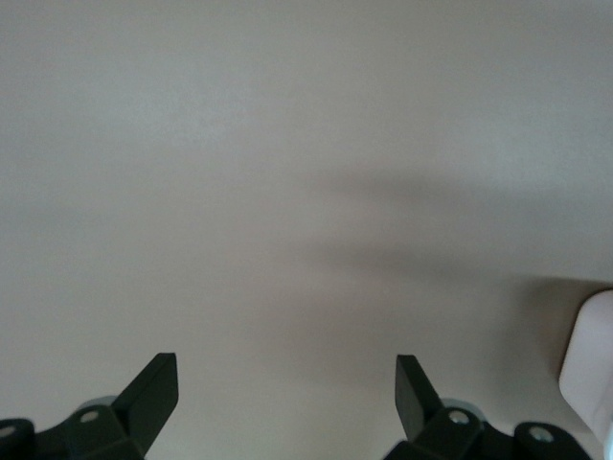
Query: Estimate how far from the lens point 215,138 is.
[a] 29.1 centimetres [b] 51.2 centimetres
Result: [b]
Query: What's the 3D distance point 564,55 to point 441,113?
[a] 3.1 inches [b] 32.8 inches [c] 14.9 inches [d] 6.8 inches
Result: [d]
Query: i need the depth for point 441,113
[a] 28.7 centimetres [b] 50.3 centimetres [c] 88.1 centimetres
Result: [b]
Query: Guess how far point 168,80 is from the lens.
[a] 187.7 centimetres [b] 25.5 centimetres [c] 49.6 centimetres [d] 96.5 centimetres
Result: [c]
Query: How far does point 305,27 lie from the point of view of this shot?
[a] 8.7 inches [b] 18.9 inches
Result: [b]
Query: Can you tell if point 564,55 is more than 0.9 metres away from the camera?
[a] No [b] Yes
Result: [a]
